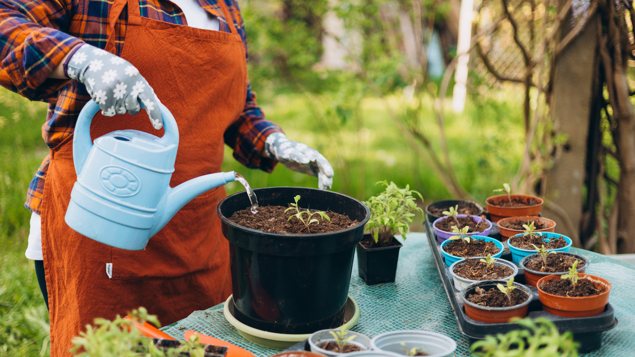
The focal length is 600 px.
The distance from the camera to the floral patterned glove at 112,83 comes out to 39.1 in.
By my estimate, the terracotta colored pot at 574,302 is 38.8 in from the camera.
A string stretched from the cream colored saucer at 284,337 to the terracotta colored pot at 574,302 would measure 19.2 in.
In the comparison between the black plastic flower pot at 291,264 and the spot at pixel 85,16, the closer to the camera is the black plastic flower pot at 291,264.
